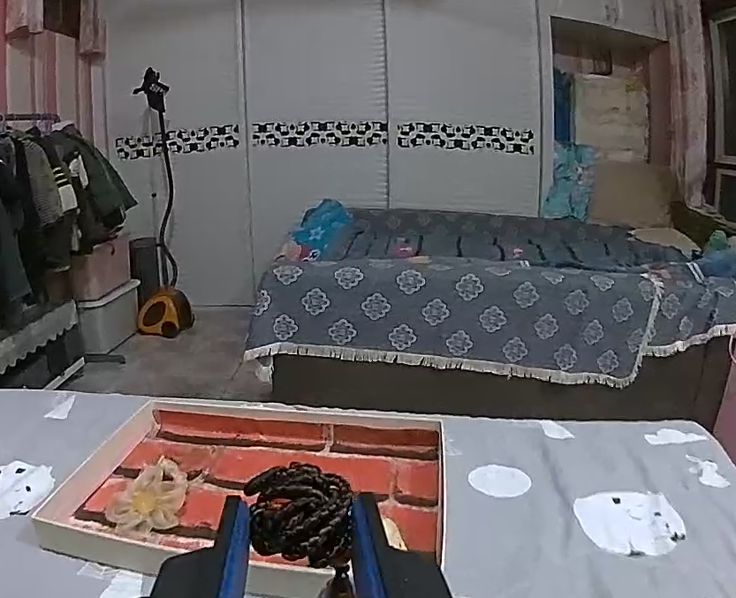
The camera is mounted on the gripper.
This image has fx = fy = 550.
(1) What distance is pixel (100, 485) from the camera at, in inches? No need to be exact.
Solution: It's roughly 18 in from the lens.
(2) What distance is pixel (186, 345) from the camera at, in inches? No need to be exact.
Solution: It's roughly 119 in from the lens.
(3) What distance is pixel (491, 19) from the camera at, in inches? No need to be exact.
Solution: It's roughly 127 in from the lens.
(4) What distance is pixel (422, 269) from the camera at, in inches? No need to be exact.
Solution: It's roughly 64 in from the lens.
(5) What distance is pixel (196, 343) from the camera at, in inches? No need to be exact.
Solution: It's roughly 120 in from the lens.
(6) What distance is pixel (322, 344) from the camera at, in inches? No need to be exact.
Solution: It's roughly 65 in from the lens.
